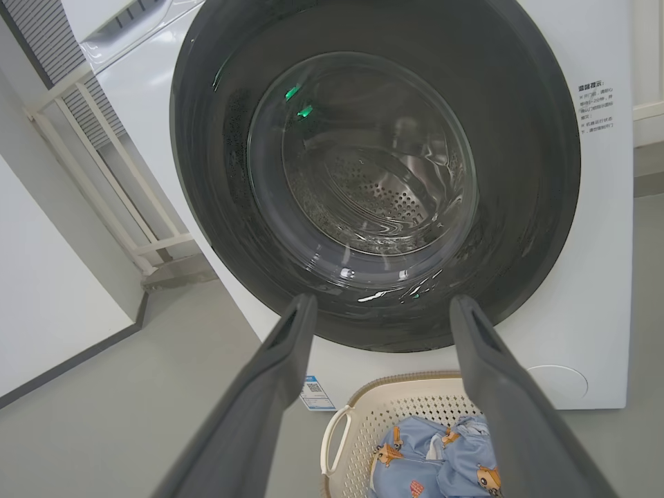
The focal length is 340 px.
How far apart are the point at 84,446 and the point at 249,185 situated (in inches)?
39.03

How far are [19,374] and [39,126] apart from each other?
105.3 centimetres

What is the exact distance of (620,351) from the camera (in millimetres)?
401

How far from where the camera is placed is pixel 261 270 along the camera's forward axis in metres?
0.514

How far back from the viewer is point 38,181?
141.5 centimetres

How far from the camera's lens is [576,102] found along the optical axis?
0.954ft

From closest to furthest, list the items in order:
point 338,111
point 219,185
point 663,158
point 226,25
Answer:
point 226,25 < point 338,111 < point 219,185 < point 663,158

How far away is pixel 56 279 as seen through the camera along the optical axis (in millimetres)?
1431

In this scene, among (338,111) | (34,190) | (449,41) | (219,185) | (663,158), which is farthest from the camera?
(34,190)

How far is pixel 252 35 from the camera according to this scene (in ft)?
1.133

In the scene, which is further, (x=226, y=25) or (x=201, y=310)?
(x=201, y=310)

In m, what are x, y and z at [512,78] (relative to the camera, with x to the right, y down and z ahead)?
(0.152, -0.145, 0.270)

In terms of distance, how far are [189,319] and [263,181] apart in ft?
3.796

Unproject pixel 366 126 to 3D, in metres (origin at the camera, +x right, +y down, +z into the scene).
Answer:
(0.041, -0.145, 0.402)

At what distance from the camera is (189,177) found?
1.516ft

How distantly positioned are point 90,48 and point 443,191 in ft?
1.549

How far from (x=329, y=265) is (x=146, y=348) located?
1.185m

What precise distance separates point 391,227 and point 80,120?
1715 millimetres

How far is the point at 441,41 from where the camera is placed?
28.5cm

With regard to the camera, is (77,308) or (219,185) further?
(77,308)

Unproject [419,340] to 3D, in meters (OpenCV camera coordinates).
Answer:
(0.121, 0.128, 0.457)

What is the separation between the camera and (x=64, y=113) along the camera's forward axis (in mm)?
1530

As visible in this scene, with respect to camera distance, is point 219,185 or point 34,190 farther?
point 34,190
